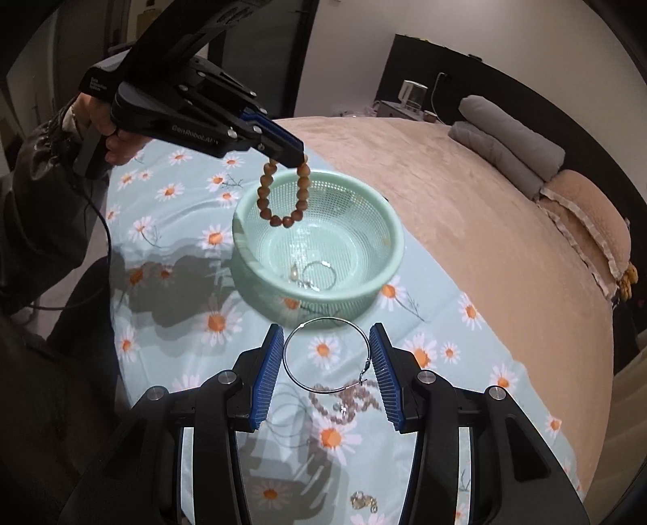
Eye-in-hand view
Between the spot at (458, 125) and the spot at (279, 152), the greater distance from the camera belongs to the spot at (458, 125).
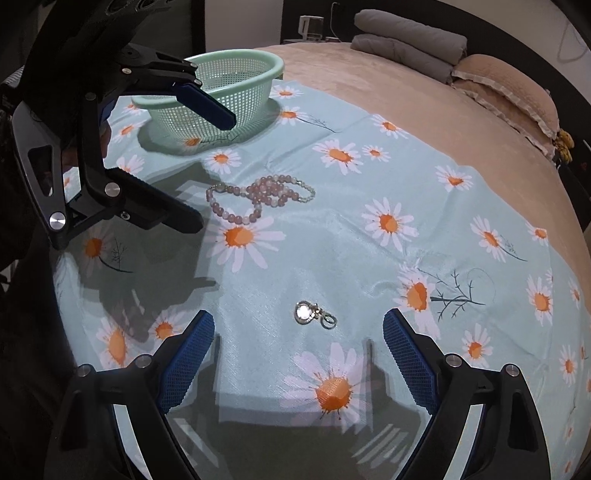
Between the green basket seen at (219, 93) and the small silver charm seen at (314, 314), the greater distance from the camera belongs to the green basket.
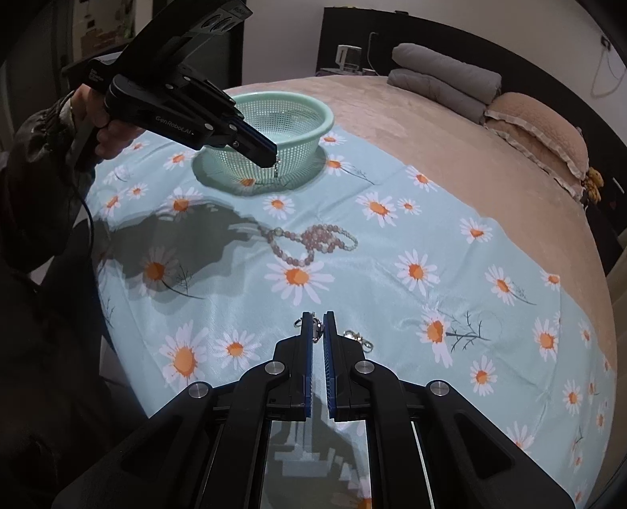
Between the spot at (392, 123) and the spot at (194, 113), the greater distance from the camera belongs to the spot at (392, 123).
